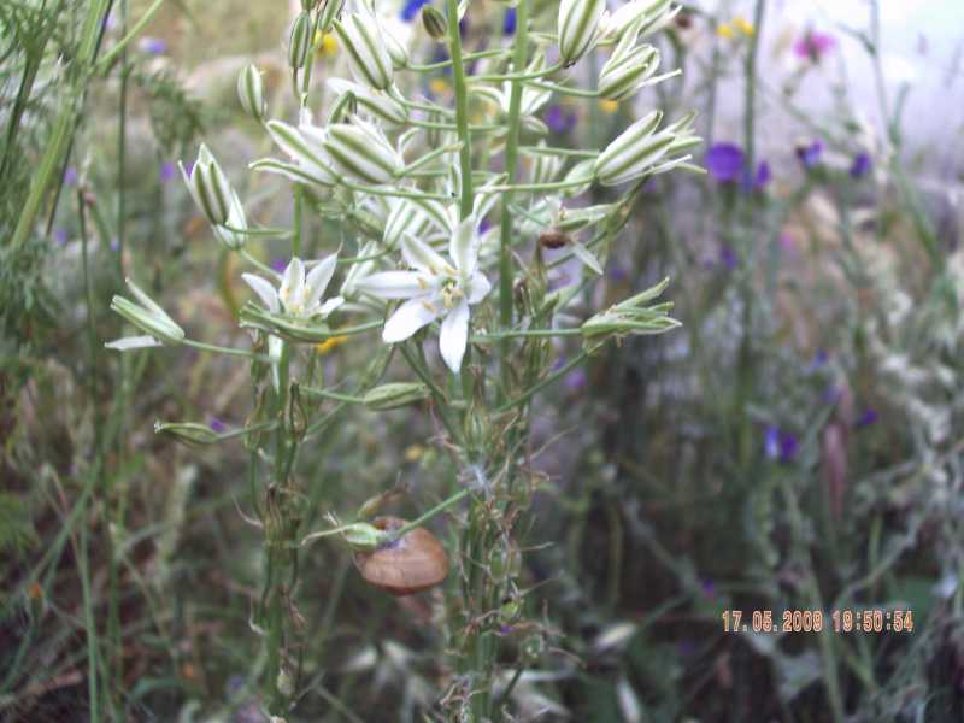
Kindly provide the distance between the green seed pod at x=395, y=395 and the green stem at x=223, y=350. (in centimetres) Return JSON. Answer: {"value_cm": 3.7}
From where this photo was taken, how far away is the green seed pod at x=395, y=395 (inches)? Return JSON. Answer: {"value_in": 12.2}
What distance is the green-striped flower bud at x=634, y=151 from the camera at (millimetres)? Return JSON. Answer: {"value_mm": 296}
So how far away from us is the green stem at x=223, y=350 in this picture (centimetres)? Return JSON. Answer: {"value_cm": 29.8}
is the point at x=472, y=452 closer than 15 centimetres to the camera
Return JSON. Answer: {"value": false}
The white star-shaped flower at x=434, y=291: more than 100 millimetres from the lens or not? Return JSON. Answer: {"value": true}
